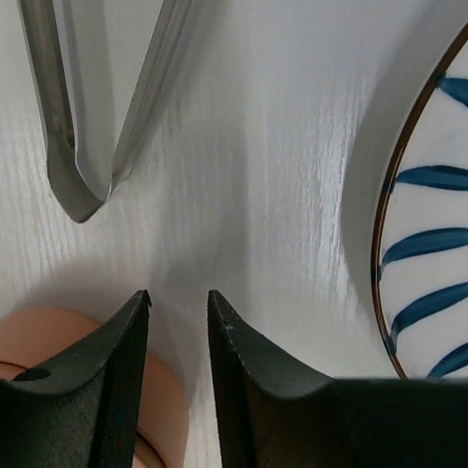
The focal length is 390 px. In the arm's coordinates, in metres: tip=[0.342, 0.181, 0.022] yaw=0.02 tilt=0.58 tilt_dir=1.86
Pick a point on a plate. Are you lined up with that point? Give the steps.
Plate: pixel (440, 222)
Going straight down, the gripper lands at: (179, 287)
Gap right in the image ≈ 0.087 m
Gap up in the image ≈ 0.034 m
Image right, in the arm's axes = (cos(yaw), sin(yaw)) = (cos(0.02), sin(0.02)) = (1.000, 0.020)
Image up, in the arm's axes = (-sin(yaw), cos(yaw)) = (-0.020, 1.000)
Move = gap right × image right + gap up × image up = 0.087 × (1.000, 0.020) + 0.034 × (-0.020, 1.000) = (0.086, 0.036) m
New position = tip + move = (0.342, 0.181) + (0.086, 0.036) = (0.428, 0.217) m
Length of the move = √(0.086² + 0.036²) = 0.093 m
Lined up (within 0.02 m)? 0.093 ≥ 0.02, so no
